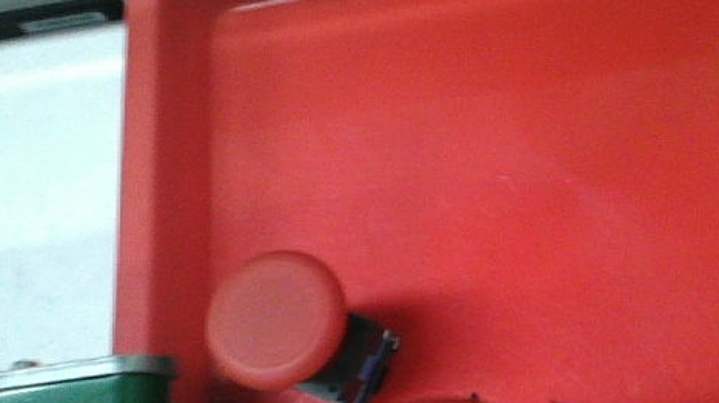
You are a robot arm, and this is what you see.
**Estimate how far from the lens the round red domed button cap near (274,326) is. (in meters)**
approximately 0.20 m

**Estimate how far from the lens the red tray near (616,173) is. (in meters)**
approximately 0.28 m

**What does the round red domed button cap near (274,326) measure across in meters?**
approximately 0.04 m

